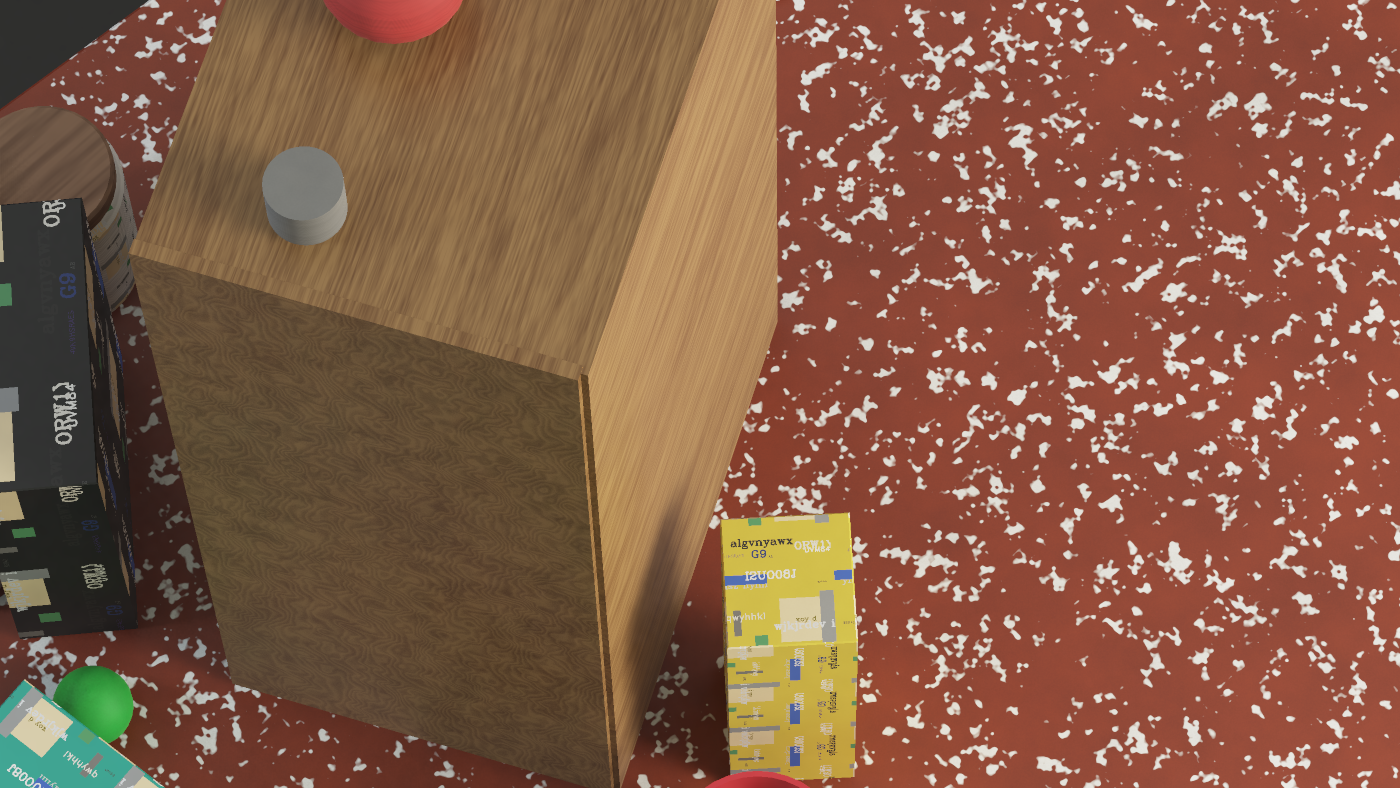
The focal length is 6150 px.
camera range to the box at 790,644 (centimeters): 307
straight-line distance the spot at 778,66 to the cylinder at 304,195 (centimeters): 71
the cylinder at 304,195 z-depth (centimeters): 275
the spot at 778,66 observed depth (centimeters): 342
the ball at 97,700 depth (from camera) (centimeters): 323
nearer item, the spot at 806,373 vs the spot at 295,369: spot at 295,369
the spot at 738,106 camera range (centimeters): 297
